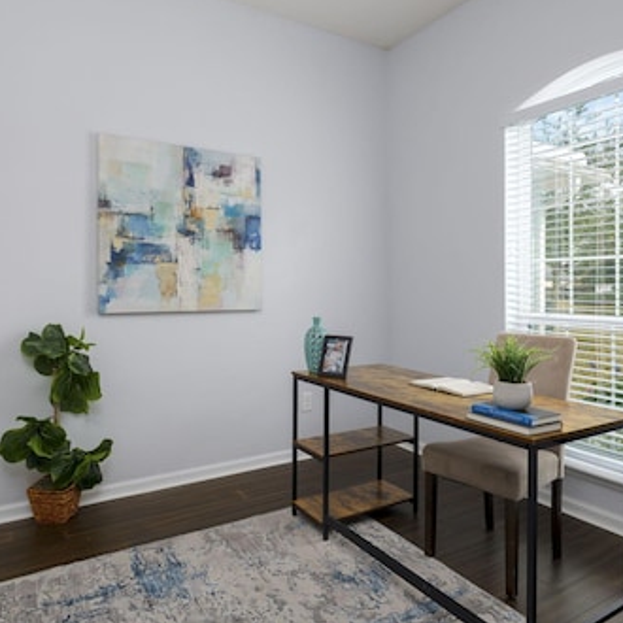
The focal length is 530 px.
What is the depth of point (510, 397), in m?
1.762
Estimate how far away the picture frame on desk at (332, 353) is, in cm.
254.3
